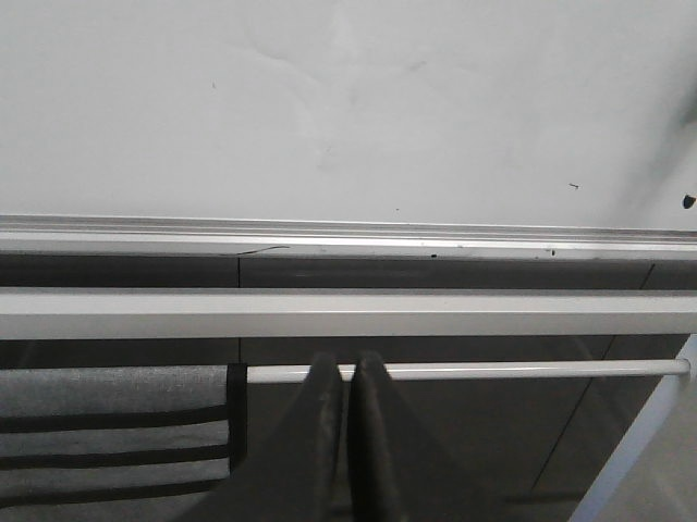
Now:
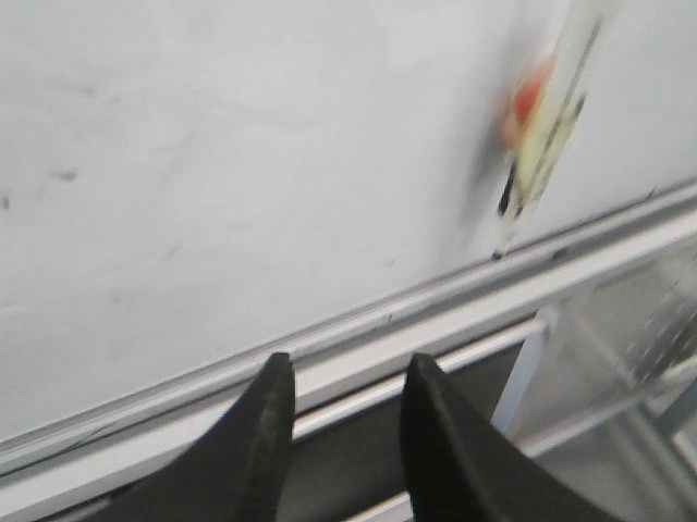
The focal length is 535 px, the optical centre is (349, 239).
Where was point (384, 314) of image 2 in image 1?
[549, 247]
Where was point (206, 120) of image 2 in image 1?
out of view
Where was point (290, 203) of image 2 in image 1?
[525, 60]
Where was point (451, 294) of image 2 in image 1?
[617, 255]
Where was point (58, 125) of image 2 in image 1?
out of view
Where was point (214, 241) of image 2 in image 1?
[451, 72]
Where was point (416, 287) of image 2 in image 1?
[586, 232]
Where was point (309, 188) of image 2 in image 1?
[548, 49]
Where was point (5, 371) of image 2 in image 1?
[243, 134]
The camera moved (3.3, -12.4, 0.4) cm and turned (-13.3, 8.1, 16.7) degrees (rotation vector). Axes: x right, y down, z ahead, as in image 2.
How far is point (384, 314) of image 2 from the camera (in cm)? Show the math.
Match in image 1: (549, 247)
Lens distortion: small
With the camera's turn undone = (549, 247) rotated by (13.3, -8.1, -16.7) degrees = (449, 77)
Parallax in y = 77 - 314 = -237 px
Pixels from centre = 77 - 239 = -162 px
Depth = (focal length * move down - pixels from centre * move ahead) / parallax = (535 * (-12.4) - (-162) * 0.4) / (-237) = (-6634 - (-64.8)) / (-237) = -6569.2 / (-237) = 27.7 cm
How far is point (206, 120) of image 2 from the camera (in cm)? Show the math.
Match in image 1: out of view, so can't triangulate
Depth by eye ~ 16.2 cm
